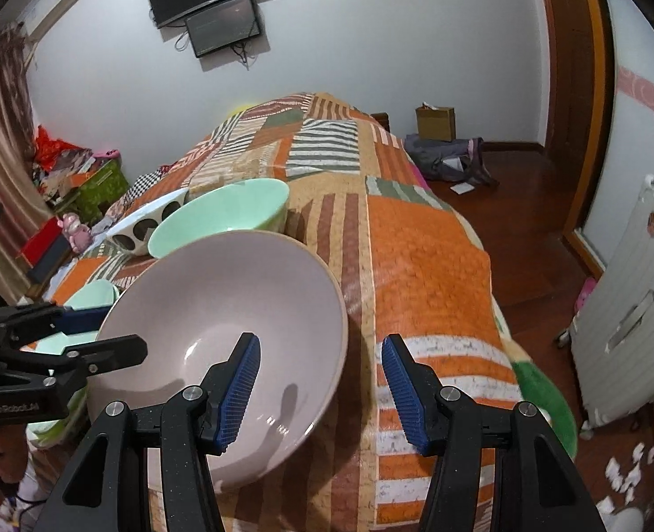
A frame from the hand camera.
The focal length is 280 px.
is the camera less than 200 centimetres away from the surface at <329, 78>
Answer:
Yes.
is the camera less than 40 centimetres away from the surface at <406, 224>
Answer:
Yes.
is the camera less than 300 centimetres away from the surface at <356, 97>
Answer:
Yes.
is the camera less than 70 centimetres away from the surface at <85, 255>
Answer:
Yes.
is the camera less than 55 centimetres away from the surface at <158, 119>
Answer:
No.
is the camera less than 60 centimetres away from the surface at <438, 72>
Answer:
No.
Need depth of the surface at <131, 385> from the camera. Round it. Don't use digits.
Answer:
Thirteen centimetres.
